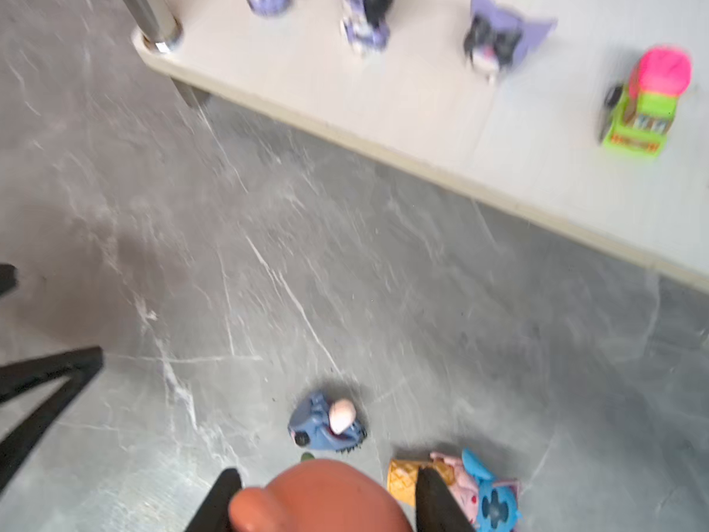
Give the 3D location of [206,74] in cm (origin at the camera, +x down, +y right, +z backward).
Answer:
(-12.7, -10.6, -27.2)

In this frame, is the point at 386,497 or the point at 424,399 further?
the point at 424,399

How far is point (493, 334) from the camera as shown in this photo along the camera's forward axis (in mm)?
288

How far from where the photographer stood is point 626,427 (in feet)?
0.894

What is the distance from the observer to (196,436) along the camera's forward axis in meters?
0.271

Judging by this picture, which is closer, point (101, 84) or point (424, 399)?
point (424, 399)

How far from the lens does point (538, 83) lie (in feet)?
0.870

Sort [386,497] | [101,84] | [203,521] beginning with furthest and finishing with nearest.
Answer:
1. [101,84]
2. [386,497]
3. [203,521]

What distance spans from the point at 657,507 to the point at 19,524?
16.54 inches

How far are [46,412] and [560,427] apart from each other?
0.981 feet

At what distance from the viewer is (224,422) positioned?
27.4cm

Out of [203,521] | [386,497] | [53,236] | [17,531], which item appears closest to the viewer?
[203,521]

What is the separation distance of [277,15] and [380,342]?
235 millimetres

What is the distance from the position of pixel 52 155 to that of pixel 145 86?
9.9 cm

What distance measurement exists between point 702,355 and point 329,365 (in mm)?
254

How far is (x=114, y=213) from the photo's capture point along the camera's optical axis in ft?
1.037

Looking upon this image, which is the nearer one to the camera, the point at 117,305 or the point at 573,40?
the point at 573,40

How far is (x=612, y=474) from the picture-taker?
0.265 m

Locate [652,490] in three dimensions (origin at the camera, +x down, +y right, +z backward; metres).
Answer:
(0.132, 0.187, -0.263)

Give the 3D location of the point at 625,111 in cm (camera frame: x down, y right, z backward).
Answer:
(-8.4, 15.4, -23.7)

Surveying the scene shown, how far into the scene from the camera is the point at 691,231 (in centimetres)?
23.8

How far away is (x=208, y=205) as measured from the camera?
0.317 metres

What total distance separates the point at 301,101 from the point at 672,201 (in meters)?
0.233
